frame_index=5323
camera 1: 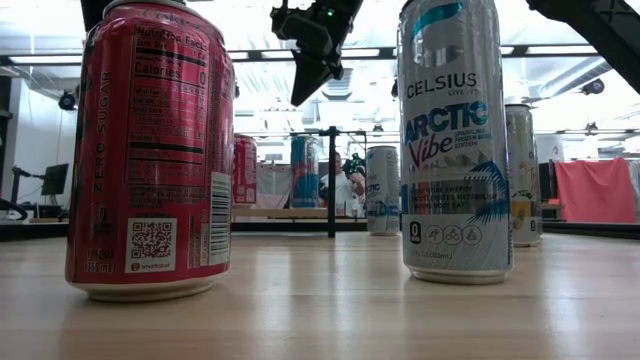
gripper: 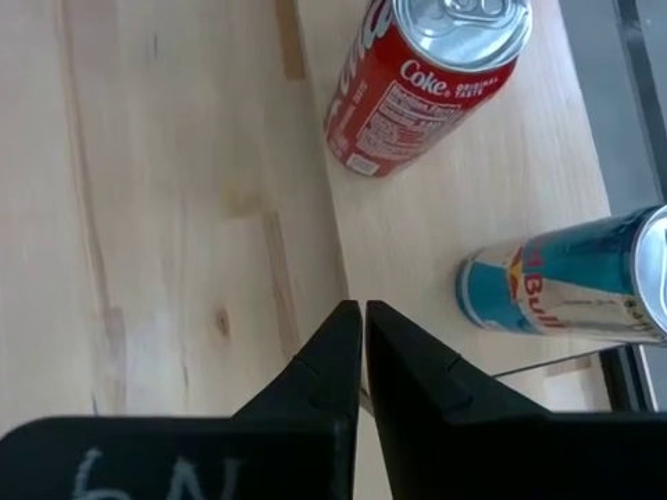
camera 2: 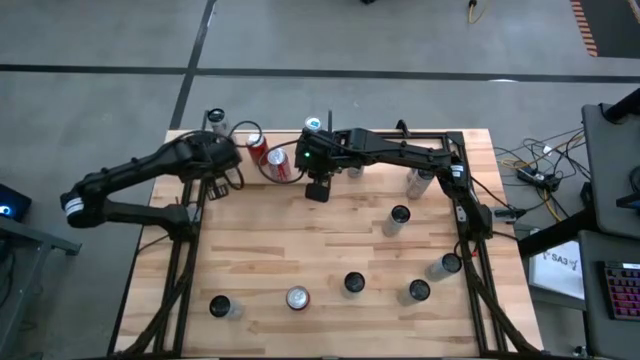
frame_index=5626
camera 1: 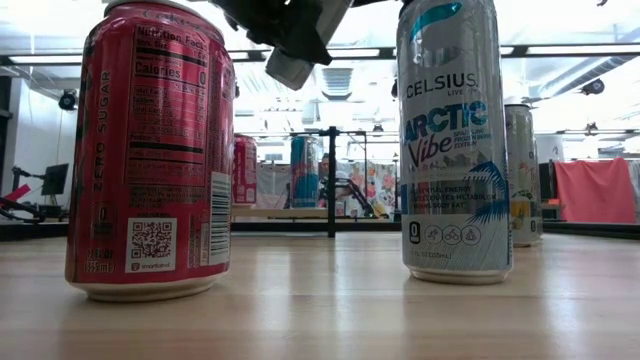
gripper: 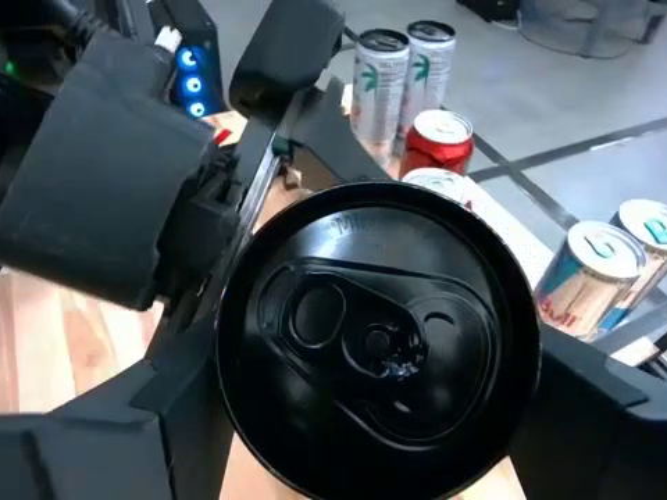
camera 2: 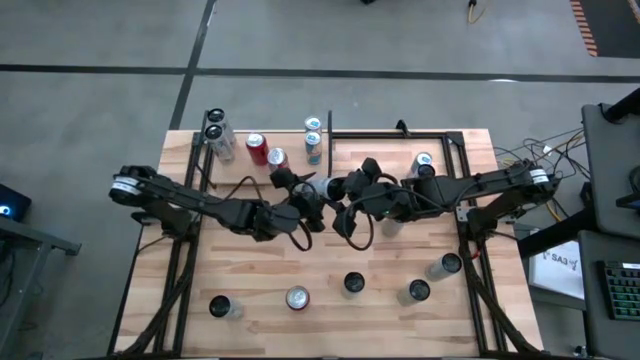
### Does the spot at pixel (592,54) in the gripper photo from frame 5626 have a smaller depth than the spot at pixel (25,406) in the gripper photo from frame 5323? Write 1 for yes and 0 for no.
0

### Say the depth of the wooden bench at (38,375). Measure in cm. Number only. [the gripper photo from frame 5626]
41.5

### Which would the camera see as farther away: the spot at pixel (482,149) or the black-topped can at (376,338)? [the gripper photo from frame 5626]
spot at pixel (482,149)

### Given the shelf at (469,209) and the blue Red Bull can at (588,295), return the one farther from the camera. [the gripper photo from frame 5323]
shelf

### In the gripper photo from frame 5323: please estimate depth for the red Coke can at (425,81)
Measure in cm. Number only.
17.0

